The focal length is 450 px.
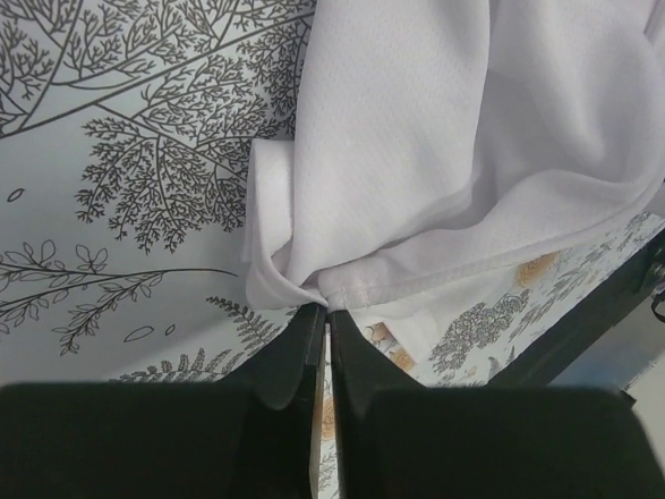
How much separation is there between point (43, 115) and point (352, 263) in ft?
0.321

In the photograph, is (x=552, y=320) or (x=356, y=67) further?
(x=552, y=320)

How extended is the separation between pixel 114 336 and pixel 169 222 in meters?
0.039

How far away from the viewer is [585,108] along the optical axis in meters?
0.160

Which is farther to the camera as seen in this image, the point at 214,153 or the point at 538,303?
the point at 538,303

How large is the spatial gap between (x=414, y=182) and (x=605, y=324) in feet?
1.298

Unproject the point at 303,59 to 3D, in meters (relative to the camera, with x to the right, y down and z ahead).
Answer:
(-0.008, -0.049, 0.115)

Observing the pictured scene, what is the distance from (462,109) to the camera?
0.469ft

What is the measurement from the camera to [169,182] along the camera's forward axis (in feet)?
0.367

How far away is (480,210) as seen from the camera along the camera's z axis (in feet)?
0.555

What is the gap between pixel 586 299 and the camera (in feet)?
1.184

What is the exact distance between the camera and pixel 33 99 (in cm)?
8.7

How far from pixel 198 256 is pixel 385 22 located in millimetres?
83

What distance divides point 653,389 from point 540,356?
649 millimetres

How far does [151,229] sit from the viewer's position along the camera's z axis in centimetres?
11.6

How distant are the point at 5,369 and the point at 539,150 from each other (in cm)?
18.4

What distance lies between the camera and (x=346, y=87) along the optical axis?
123 millimetres

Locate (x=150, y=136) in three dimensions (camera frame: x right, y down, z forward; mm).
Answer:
(-43, -26, 103)

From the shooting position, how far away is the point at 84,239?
0.107 metres

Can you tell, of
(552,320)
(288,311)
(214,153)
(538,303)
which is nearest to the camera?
(214,153)

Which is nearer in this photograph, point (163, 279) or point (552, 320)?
point (163, 279)

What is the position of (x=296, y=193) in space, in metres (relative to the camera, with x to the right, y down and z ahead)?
(-0.011, -0.016, 0.131)

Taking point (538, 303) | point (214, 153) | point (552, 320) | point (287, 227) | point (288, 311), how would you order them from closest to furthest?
point (214, 153)
point (287, 227)
point (288, 311)
point (538, 303)
point (552, 320)
